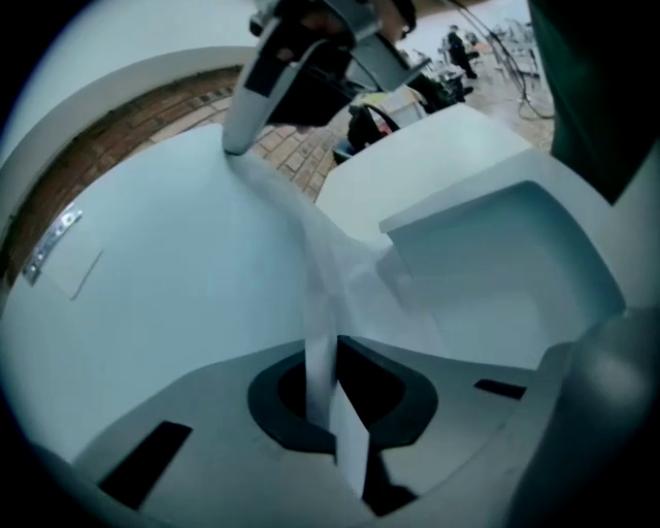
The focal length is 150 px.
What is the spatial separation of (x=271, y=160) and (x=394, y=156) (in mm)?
391

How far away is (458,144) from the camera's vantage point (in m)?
0.23

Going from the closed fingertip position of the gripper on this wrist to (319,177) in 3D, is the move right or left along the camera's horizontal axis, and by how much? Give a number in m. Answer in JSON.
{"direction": "left", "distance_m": 0.065}

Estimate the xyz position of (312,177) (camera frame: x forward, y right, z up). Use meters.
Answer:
(0.589, -0.079, 0.341)

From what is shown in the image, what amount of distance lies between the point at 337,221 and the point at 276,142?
0.41 m

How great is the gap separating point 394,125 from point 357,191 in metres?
0.49

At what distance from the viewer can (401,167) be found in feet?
1.09

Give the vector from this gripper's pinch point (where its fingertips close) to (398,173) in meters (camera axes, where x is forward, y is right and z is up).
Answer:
(0.217, 0.150, 0.263)

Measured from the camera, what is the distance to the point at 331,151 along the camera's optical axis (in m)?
0.73

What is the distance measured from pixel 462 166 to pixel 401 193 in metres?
0.13

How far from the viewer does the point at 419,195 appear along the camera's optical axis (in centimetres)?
25.9

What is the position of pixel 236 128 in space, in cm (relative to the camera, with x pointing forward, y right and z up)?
(7.7, -6.6, 9.1)

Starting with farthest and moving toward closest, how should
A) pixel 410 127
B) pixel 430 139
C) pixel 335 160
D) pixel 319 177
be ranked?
pixel 335 160 > pixel 319 177 > pixel 410 127 > pixel 430 139

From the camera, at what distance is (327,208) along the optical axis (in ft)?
1.56

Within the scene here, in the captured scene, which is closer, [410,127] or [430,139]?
[430,139]

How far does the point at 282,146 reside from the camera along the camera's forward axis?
493mm

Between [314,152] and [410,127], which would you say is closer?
[410,127]

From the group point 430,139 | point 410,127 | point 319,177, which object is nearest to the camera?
point 430,139

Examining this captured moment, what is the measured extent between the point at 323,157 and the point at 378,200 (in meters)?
0.52

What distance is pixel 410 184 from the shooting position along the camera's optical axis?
286 mm

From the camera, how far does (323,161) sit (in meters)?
0.66

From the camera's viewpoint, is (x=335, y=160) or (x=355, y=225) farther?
(x=335, y=160)

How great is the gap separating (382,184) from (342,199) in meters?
0.13

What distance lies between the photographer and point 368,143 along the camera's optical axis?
62.5 cm

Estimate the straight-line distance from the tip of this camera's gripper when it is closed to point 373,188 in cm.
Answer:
36.1

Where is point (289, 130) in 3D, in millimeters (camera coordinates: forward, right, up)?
(535, -184, 559)
